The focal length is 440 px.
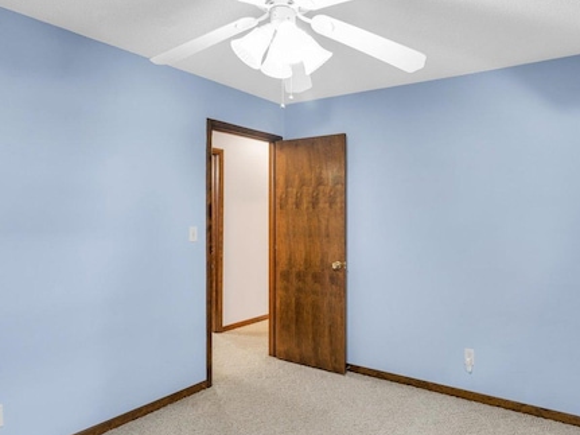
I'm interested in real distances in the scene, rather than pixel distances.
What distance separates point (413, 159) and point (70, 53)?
232cm

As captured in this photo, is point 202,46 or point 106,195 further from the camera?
point 106,195

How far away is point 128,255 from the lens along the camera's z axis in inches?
117

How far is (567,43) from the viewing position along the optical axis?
2402 millimetres

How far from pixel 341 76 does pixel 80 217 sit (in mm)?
1936

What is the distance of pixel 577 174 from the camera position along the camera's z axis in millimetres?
2565

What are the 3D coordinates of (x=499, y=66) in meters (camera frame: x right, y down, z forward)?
(1.43, -1.03, 2.85)

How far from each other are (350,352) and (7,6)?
3.18 m

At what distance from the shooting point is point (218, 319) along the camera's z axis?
5.09 m

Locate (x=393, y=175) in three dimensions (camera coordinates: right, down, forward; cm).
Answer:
(82, -33, 342)

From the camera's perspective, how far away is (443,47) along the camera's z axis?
2566 millimetres

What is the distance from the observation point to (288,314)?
399 cm

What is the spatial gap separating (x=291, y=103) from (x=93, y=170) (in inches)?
75.1

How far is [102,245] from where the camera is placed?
284 cm

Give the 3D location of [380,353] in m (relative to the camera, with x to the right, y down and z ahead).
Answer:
(0.73, 1.09, 3.52)

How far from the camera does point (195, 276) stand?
3416 millimetres

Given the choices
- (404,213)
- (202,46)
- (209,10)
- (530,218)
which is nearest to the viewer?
(202,46)

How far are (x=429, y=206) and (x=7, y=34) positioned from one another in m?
2.73

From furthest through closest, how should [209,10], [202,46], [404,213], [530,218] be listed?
1. [404,213]
2. [530,218]
3. [209,10]
4. [202,46]

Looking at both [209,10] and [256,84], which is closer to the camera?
[209,10]

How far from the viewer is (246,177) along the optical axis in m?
5.40

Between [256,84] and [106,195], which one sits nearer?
[106,195]

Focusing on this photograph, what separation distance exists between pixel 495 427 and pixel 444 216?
1.40m
